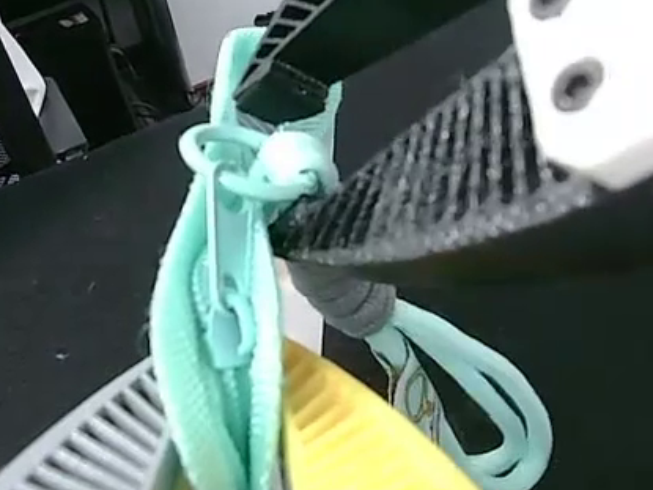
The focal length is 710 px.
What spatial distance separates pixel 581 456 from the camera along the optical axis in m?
0.309

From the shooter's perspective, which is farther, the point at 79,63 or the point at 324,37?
the point at 79,63

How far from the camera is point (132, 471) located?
0.093 meters

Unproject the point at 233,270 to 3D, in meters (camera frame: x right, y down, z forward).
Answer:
(-0.015, 0.004, 0.117)

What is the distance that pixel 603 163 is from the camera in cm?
6.7

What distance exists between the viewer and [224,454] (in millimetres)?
105

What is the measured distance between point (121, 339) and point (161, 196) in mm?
124

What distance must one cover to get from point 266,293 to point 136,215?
1.230 feet

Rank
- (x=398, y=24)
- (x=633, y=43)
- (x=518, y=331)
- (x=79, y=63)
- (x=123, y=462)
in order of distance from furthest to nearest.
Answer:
(x=79, y=63) > (x=518, y=331) > (x=398, y=24) > (x=123, y=462) > (x=633, y=43)

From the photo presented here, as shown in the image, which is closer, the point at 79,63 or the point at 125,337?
the point at 125,337

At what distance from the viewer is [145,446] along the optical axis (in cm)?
9.8

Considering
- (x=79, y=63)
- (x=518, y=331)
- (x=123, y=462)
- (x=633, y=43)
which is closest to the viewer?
(x=633, y=43)

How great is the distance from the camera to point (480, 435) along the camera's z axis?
0.318 m

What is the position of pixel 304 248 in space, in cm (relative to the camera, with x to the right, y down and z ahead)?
(-0.4, 0.1, 12.0)

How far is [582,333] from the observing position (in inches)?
13.95

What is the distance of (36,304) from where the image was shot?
1.376 ft

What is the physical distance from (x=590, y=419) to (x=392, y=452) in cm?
25.1

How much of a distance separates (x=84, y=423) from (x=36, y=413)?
0.948 ft

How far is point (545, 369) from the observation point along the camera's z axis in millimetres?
341

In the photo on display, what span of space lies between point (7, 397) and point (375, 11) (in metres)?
0.324

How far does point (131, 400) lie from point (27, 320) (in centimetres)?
33.7

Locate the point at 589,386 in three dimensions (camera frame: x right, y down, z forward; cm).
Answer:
(11.6, 6.3, 33.3)

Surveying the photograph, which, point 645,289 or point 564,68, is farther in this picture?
point 645,289
